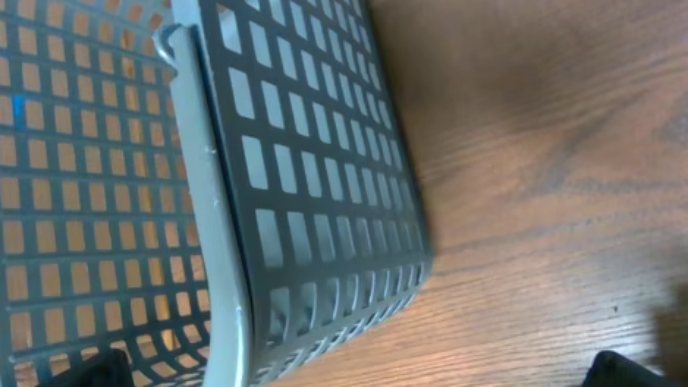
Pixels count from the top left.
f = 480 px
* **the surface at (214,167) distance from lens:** 17.7 cm
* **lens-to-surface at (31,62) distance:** 42.8 cm
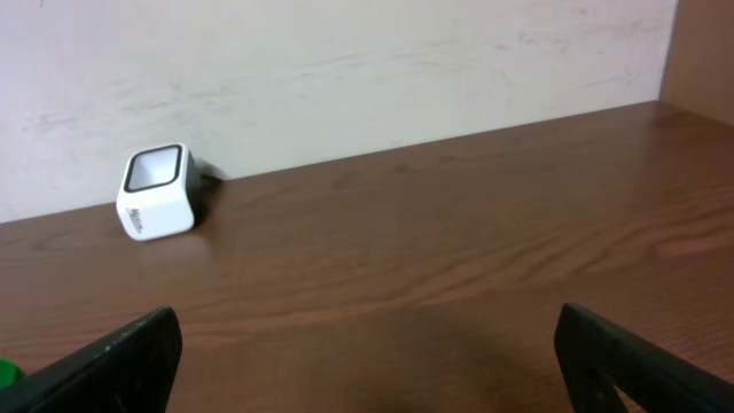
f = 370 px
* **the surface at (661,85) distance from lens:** 61.6 cm
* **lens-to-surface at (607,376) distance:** 7.9 cm
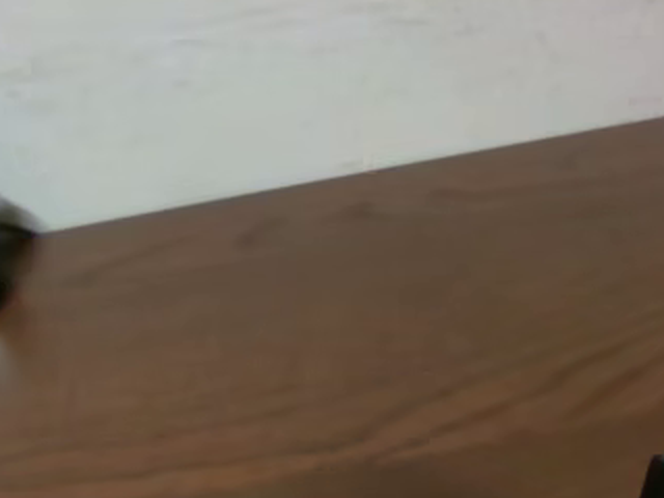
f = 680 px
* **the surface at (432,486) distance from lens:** 29.8 cm
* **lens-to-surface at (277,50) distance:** 57.0 cm
